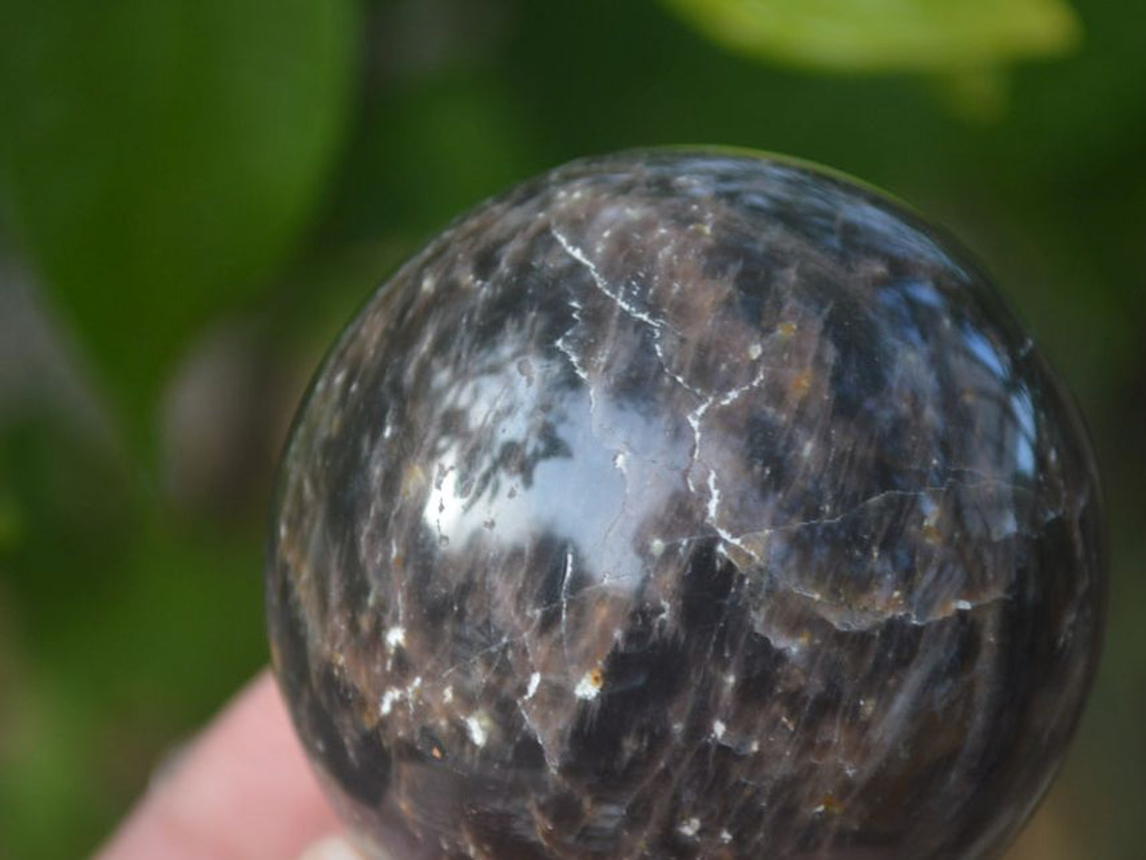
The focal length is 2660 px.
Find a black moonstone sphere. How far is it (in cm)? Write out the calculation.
Pixel: (685, 569)
Edges: (365, 840), (998, 298)
Size in pixels = sqrt((998 - 365)**2 + (840 - 298)**2) = 833 px
True size ~ 6.2 cm
Distance from the camera = focal length * true size / size in pixels = 2660 * 6.2 / 833 = 19.8 cm
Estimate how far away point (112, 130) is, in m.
0.215
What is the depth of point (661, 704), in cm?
19.5
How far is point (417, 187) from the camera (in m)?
0.263
